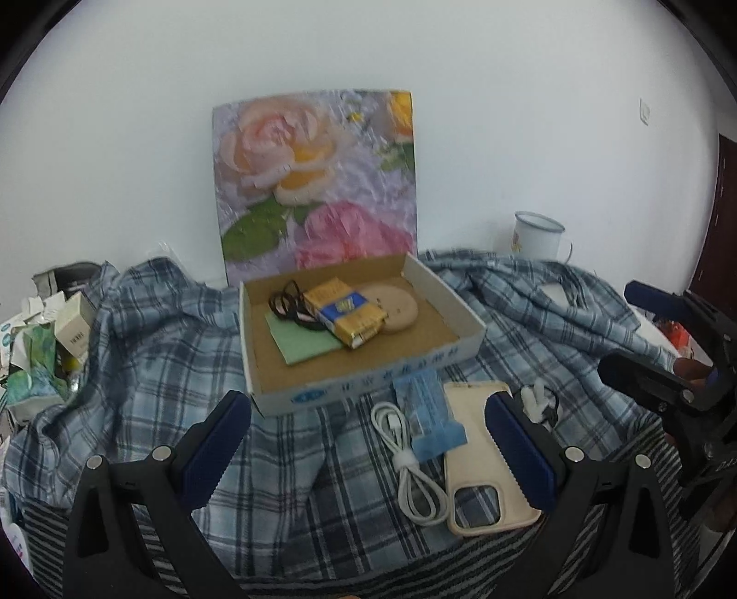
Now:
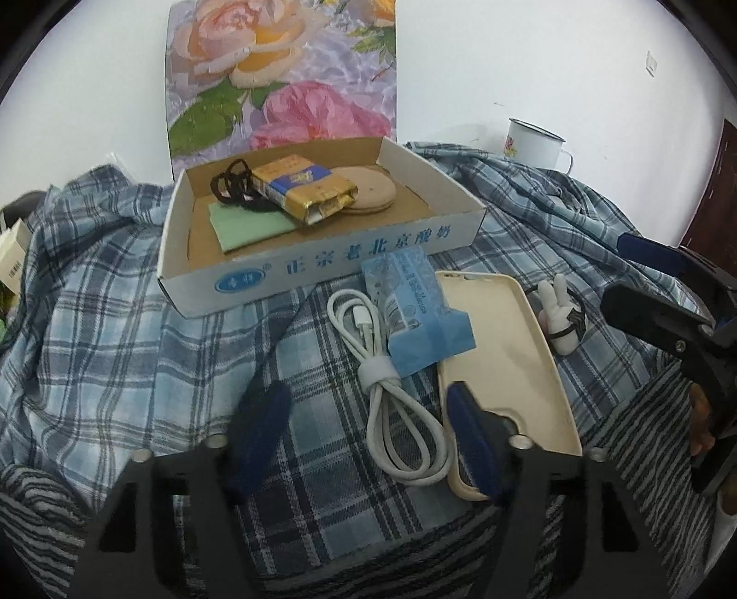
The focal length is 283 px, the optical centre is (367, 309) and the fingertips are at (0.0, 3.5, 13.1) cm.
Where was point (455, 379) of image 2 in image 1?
[455, 463]
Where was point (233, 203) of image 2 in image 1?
[288, 319]
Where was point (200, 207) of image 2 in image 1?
[257, 316]
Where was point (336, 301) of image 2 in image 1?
[376, 411]
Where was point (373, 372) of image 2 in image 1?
[401, 460]
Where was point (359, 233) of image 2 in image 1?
[393, 363]
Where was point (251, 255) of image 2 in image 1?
[318, 381]
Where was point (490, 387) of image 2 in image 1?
[479, 466]
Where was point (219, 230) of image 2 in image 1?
[280, 344]
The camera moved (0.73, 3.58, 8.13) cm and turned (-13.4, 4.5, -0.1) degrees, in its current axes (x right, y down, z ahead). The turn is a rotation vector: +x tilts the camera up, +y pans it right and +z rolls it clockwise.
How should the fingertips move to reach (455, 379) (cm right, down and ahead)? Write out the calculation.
In image 1: (455, 463)
Lens distortion: too large to triangulate
Estimated depth ≈ 14.0 cm
Right of the camera ≈ 4.6 cm
Down from the camera ≈ 3.6 cm
From the fingertips = (right, down, depth) − fingertips = (4.6, 3.6, 14.0) − (0.0, 3.5, 13.1) = (4.6, 0.1, 0.9) cm
If I closed now, would that point be between the fingertips? maybe
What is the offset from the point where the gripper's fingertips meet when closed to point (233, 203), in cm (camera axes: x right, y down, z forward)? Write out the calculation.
In image 1: (288, 319)
Lens distortion: too large to triangulate
Estimated depth ≈ 23.1 cm
Right of the camera ≈ -12.5 cm
Down from the camera ≈ -10.0 cm
From the fingertips = (right, down, depth) − fingertips = (-12.5, -10.0, 23.1) − (0.0, 3.5, 13.1) = (-12.5, -13.5, 10.0) cm
If I closed now, would that point be between the fingertips? no
